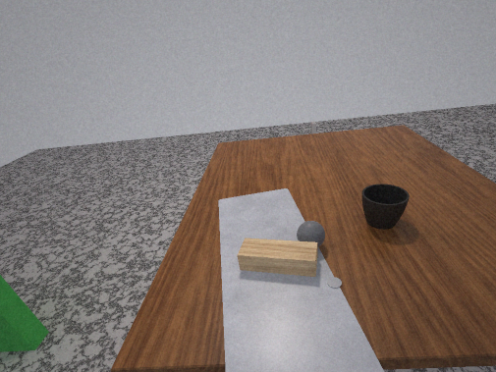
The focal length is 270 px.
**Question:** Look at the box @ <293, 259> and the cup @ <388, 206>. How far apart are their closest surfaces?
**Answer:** 0.146 m

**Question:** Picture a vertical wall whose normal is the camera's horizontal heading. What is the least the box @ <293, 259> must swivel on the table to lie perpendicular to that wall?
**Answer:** 71 degrees

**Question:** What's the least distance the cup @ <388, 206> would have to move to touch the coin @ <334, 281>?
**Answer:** 0.171 m

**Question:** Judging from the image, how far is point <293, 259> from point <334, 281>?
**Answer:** 0.081 m

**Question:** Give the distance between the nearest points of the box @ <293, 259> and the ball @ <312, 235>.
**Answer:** 0.007 m

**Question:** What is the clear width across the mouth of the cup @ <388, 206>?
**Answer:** 0.083 m

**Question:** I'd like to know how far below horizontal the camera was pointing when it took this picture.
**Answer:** 27 degrees

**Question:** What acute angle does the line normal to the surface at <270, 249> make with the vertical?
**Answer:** 0 degrees

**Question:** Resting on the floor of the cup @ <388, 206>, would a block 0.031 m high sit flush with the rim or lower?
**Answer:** Yes

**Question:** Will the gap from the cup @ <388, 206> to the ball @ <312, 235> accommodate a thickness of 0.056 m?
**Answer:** Yes

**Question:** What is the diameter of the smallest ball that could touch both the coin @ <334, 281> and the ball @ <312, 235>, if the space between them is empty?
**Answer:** 0.071 m

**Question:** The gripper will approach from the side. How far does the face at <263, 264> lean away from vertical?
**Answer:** 0 degrees

